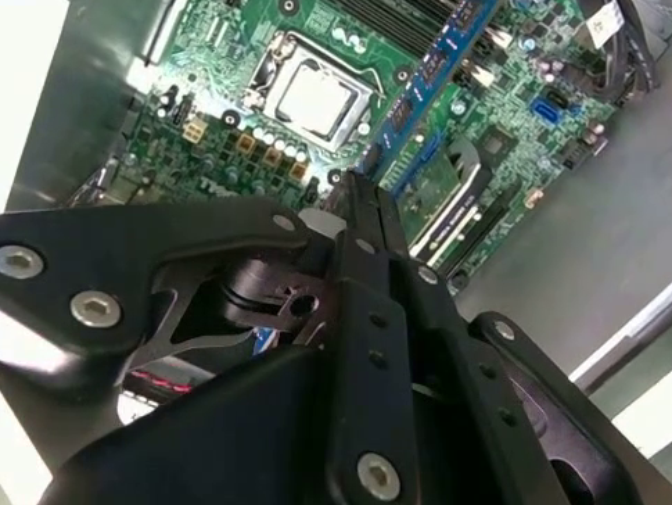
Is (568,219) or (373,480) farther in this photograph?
(568,219)

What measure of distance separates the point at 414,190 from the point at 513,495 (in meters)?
0.259

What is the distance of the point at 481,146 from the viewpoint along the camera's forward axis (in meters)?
0.337

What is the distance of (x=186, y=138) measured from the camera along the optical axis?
1.097ft

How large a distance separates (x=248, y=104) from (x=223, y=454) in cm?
28.3

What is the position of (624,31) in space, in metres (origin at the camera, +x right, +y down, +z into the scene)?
(0.127, -0.098, 0.242)

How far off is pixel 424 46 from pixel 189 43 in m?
0.133

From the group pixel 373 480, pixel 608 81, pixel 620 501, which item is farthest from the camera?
pixel 608 81

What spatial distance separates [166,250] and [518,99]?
0.929 ft

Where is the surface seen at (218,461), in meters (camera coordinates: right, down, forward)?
(-0.014, 0.024, 0.063)

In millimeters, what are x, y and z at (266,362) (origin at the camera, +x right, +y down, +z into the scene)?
(-10, 17, 82)

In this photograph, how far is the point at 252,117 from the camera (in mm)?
329

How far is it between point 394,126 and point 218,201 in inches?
3.33

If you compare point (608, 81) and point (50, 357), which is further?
point (608, 81)

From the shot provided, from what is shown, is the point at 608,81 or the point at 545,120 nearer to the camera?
the point at 608,81

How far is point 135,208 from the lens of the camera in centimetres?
9.4

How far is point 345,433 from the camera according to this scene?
2.63 inches

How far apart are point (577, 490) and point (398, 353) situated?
0.143 ft

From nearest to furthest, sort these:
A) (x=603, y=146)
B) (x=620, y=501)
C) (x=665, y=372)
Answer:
(x=620, y=501)
(x=665, y=372)
(x=603, y=146)

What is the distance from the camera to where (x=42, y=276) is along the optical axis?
71mm

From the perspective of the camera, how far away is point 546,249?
1.088ft

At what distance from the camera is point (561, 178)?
347 millimetres

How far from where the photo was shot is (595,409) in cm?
10.8
